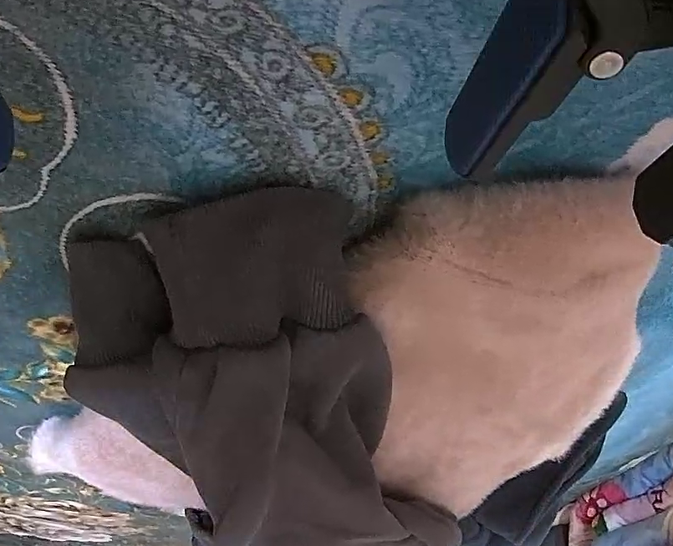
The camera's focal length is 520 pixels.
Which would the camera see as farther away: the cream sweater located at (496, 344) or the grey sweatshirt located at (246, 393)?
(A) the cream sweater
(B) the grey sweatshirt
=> A
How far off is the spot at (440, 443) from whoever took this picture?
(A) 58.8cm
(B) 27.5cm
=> B
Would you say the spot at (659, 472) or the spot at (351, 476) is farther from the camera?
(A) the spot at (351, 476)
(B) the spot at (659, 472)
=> B
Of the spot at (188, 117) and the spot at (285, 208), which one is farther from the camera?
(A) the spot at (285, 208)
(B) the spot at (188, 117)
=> A
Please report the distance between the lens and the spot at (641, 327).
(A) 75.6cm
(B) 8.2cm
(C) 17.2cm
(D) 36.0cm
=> D
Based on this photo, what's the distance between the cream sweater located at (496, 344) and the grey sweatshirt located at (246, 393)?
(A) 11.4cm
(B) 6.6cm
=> A
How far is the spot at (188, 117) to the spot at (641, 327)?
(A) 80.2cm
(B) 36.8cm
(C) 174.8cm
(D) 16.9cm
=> B
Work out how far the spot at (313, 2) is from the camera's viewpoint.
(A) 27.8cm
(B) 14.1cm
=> B
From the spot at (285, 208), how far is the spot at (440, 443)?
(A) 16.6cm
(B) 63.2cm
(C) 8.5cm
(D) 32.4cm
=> A
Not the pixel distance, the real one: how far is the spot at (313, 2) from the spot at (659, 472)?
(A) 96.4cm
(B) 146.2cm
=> A
